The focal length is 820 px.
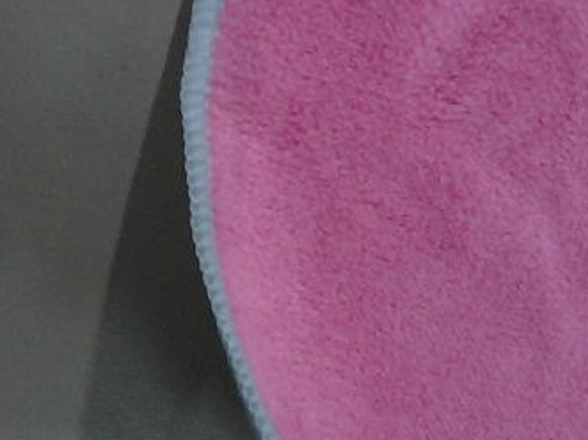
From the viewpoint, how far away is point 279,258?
0.623 ft

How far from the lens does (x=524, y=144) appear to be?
0.209 meters

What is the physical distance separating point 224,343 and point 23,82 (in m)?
0.071

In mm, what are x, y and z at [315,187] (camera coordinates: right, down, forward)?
(5, -8, 190)

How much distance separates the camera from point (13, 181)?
16.8 cm

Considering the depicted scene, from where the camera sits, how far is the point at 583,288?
223mm

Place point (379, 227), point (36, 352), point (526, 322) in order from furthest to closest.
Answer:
point (526, 322)
point (379, 227)
point (36, 352)

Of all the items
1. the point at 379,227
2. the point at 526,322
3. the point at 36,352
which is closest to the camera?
the point at 36,352

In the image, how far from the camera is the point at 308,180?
18.9 centimetres

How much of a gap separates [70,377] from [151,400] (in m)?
0.019

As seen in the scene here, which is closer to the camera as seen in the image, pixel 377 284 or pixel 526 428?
pixel 377 284

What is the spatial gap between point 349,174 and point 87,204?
2.36 inches

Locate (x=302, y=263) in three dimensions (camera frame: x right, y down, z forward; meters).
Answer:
(0.002, 0.010, 0.192)

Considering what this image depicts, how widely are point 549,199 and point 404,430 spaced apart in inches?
2.74

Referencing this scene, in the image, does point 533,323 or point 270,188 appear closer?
point 270,188

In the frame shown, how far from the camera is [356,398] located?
20.2cm

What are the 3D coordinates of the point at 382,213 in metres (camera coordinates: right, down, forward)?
(0.021, -0.002, 0.197)

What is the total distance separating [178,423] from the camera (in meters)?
0.190

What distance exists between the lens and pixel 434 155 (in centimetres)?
20.0

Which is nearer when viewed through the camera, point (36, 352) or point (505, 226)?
point (36, 352)

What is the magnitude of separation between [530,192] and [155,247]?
0.317ft

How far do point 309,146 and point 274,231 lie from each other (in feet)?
0.069

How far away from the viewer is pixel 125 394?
184 mm
